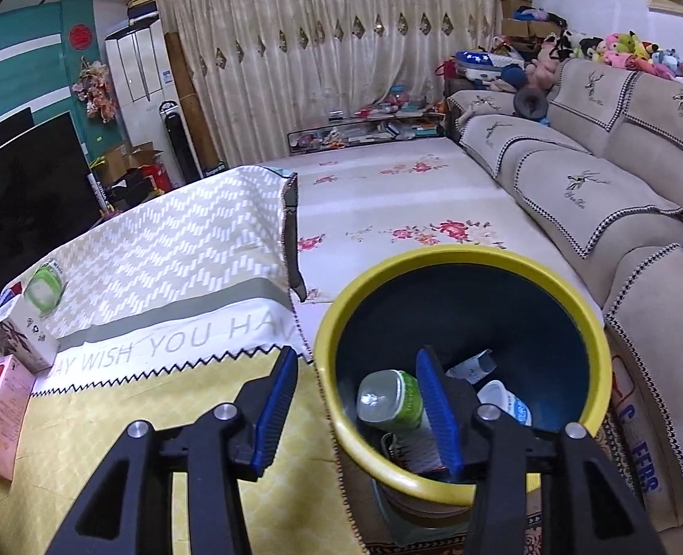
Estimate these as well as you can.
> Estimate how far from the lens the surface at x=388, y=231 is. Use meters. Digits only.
1.192
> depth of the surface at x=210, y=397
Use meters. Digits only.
0.152
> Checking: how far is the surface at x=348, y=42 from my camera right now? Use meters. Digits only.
2.017
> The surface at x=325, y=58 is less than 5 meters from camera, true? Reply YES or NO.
YES.
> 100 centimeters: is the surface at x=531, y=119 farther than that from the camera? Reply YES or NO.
YES.
